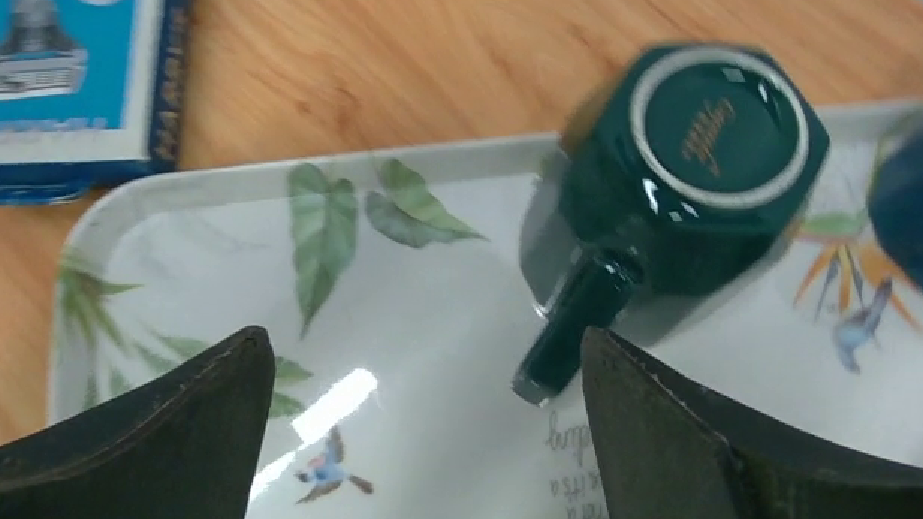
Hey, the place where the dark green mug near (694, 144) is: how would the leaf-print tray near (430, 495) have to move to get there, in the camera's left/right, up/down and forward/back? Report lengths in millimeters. 71 mm to the right, 125 mm up and 84 mm back
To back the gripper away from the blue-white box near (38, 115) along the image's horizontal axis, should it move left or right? right
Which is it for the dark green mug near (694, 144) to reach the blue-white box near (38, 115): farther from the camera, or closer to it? farther
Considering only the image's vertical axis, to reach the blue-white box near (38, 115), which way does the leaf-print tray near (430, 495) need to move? up
